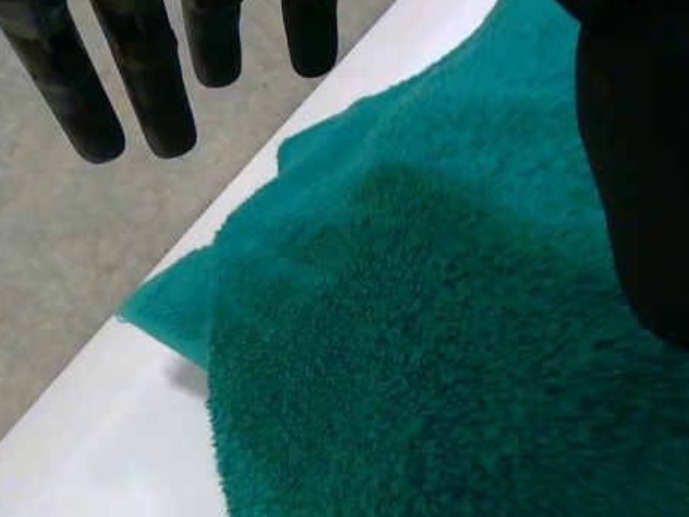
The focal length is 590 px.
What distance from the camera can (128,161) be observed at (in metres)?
0.52

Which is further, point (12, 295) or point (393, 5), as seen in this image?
point (393, 5)

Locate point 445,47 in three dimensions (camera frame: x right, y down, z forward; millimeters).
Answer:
(70, -147, 418)

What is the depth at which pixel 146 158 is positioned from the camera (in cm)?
52.7

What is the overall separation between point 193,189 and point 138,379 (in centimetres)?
22.7

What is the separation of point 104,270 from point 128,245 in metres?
0.03

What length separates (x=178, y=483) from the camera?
10.28 inches

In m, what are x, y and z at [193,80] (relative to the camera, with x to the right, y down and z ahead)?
(-0.138, -0.163, 0.540)

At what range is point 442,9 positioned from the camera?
49.0cm

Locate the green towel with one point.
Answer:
(447, 447)

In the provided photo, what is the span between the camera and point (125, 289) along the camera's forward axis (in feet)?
1.74

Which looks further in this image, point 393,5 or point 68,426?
point 393,5

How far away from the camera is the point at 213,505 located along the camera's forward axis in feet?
0.76

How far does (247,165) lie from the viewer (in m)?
0.57

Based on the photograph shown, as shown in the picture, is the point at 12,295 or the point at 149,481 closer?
the point at 149,481

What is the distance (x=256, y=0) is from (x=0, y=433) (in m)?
0.46

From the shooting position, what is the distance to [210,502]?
235 mm

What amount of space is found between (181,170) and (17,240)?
15.3 centimetres
